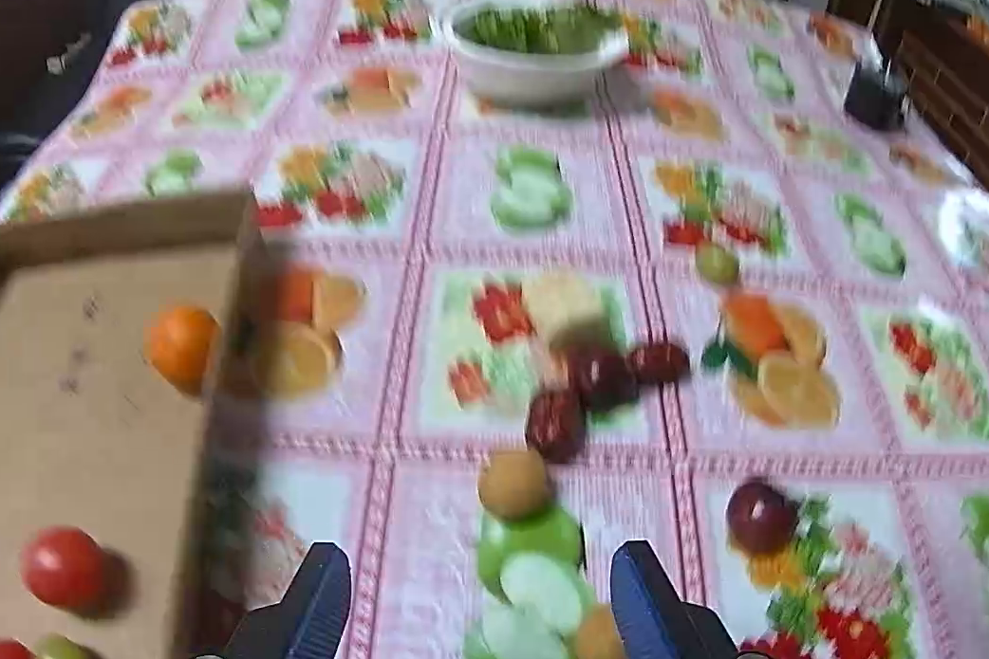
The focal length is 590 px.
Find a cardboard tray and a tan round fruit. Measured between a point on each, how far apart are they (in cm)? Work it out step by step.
Cardboard tray: pixel (30, 394), depth: about 23.8 cm
Tan round fruit: pixel (515, 481), depth: about 21.0 cm
Difference in the image plane: about 24.8 cm
Depth difference = 23.8 - 21.0 = 2.8 cm
Total distance = sqrt(difference in the image plane^2 + depth difference^2) = sqrt(24.8^2 + 2.8^2) = 25.0 cm
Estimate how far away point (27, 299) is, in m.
0.277
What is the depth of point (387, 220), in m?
0.320
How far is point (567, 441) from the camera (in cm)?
23.0
